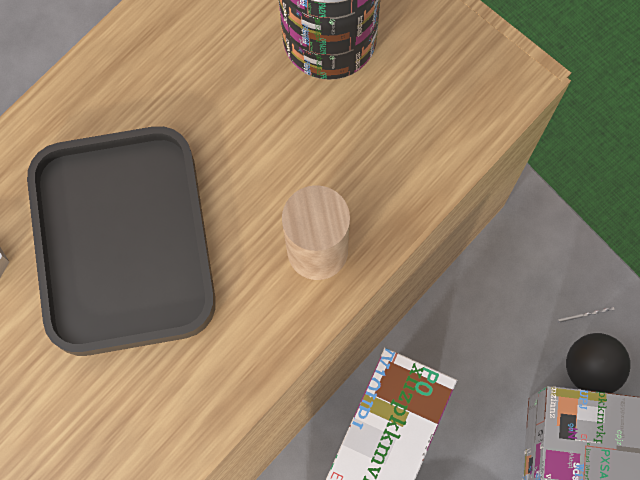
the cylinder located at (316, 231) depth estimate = 0.64 metres
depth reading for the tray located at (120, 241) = 0.72 metres
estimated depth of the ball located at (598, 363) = 0.94 metres
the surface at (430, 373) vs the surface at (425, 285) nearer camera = the surface at (430, 373)
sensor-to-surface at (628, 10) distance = 2.00 metres
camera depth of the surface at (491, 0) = 2.01 metres
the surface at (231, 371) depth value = 0.70 metres
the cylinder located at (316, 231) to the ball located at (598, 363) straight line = 0.41 metres
